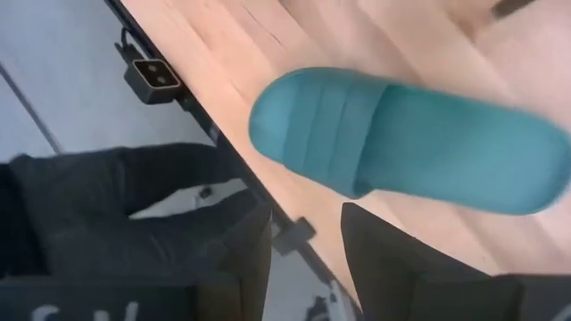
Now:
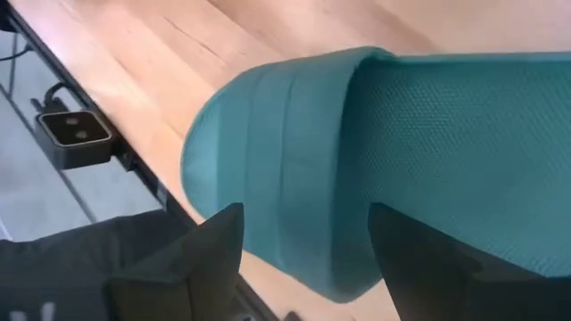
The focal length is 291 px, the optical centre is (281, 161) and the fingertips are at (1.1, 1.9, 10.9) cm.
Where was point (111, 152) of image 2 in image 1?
[175, 96]
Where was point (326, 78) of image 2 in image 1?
[370, 89]
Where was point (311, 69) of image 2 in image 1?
[362, 83]
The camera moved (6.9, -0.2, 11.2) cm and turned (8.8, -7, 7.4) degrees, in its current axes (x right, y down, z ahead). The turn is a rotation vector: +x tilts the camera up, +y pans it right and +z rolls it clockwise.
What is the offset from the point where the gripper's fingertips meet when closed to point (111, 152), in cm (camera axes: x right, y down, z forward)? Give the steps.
In image 1: (175, 96)
Lens distortion: small
Corrected for the turn = (175, 96) rotated by (-8.8, 7, -7.4) degrees = (211, 154)
Parallax in x = 211 − 111 = 100 px
Pixels from centre = 211 − 281 = -70 px
Depth = (focal length × move right − pixels from centre × move ahead) ÷ parallax = (291 × 6.9 − (-70) × 11.2) ÷ 100 = (2007.9 − (-784)) ÷ 100 = 2791.9 ÷ 100 = 27.9 cm
Right of the camera = (x − centre x) × depth ÷ focal length = (111 − 281) × 27.9 ÷ 291 = -16.3 cm
Down from the camera = (y − centre y) × depth ÷ focal length = (152 − 161) × 27.9 ÷ 291 = -0.9 cm
Offset = (right, down, depth) − fingertips = (-16.3, -0.9, 27.9) − (1.1, 1.9, 10.9) = (-17.4, -2.8, 17.0) cm
Between the fingers? no
